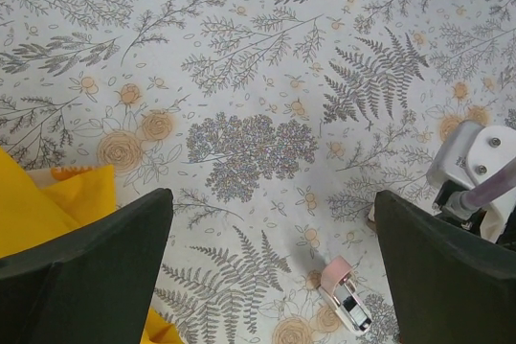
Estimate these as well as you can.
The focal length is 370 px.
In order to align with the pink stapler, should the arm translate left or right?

The pink stapler lies to the gripper's right.

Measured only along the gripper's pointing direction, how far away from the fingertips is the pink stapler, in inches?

The fingertips would draw even with the pink stapler after a forward move of 0.9 in.

